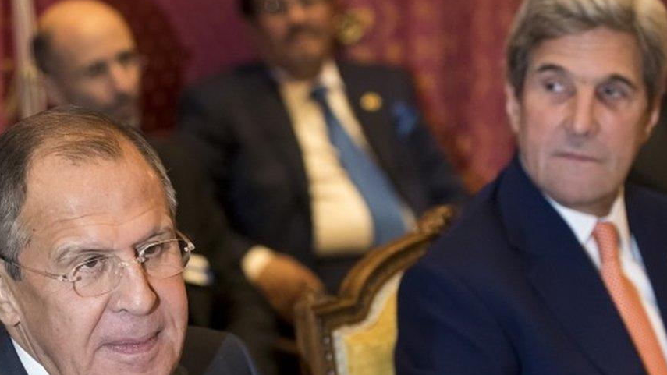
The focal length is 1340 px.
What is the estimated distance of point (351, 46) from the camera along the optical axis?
16.8ft

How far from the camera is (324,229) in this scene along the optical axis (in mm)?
4398

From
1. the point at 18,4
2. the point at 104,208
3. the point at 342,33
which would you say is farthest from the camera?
the point at 342,33

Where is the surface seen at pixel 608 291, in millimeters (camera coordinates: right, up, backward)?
(548, -209, -2673)

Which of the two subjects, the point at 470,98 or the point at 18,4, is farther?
the point at 470,98

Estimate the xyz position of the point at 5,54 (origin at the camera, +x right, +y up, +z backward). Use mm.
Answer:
(-1036, 422, -4244)

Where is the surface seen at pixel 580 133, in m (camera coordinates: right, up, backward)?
(0.51, 0.11, -2.74)

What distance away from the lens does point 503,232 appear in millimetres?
2674

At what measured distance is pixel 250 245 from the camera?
165 inches

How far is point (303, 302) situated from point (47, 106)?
75.9 inches

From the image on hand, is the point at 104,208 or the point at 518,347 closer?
the point at 104,208

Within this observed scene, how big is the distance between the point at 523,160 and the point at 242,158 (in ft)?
5.77

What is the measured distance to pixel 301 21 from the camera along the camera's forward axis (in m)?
4.66

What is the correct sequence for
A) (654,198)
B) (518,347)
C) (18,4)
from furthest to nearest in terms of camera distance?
1. (18,4)
2. (654,198)
3. (518,347)

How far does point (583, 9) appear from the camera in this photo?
9.03ft

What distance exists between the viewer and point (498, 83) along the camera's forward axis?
545cm

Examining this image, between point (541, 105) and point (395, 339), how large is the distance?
1.87 feet

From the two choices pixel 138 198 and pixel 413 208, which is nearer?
pixel 138 198

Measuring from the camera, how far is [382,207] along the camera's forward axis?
4476 mm

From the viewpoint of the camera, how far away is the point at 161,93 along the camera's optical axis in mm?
4765

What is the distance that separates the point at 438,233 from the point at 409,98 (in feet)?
6.50

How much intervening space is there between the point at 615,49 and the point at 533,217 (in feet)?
1.29

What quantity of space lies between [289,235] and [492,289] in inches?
75.3
